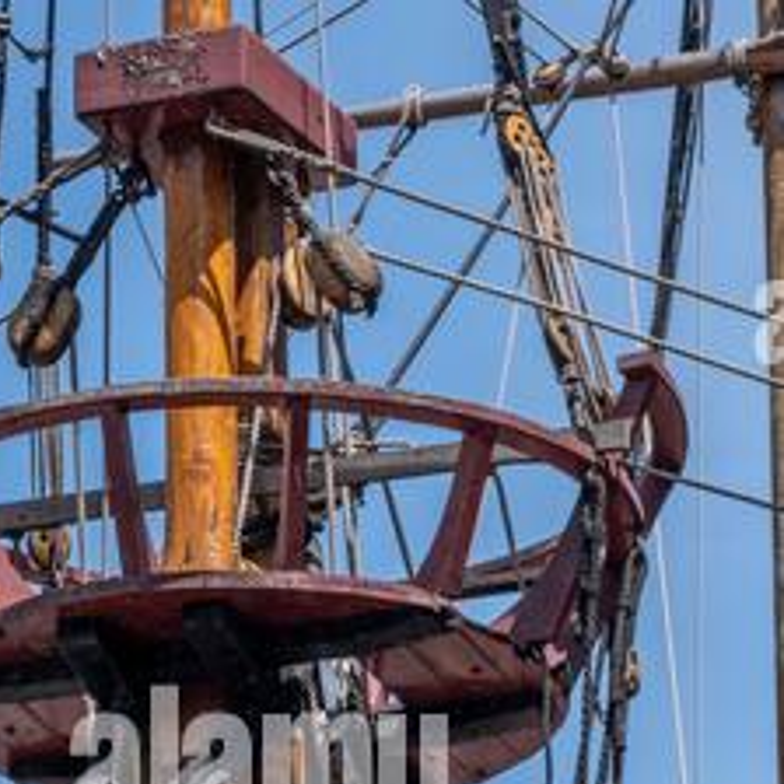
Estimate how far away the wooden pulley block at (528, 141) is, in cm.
2226.6
